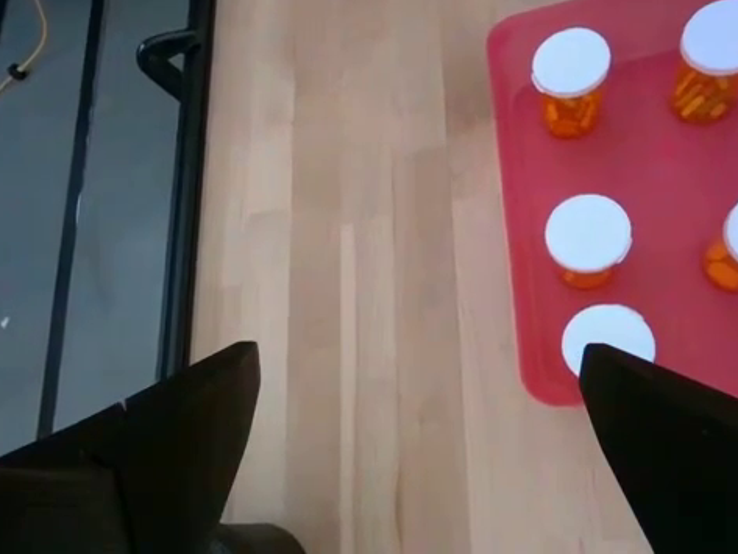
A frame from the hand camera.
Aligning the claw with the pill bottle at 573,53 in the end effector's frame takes 12.5 cm to the right and 8.1 cm up.
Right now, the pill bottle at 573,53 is 28.9 cm from the gripper tips.
